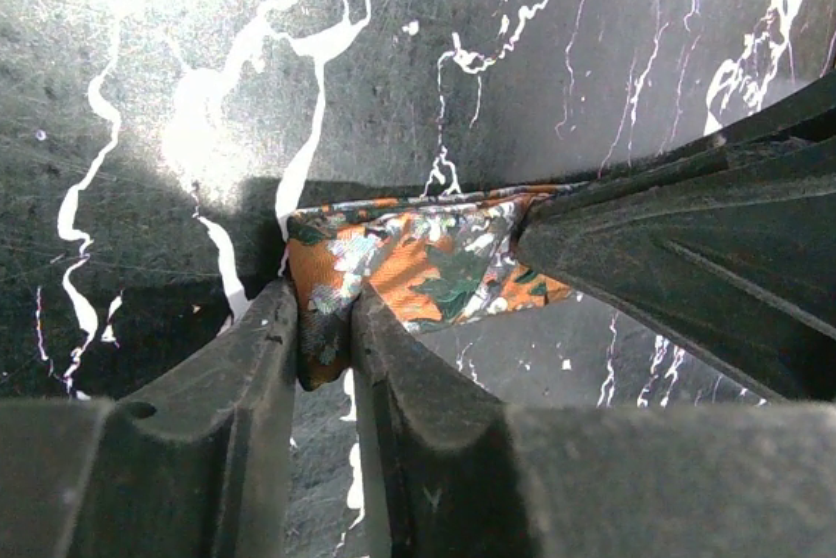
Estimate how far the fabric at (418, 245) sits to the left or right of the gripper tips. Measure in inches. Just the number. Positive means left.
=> -0.9
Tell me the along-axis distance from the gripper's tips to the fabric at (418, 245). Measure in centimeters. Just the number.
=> 1.0
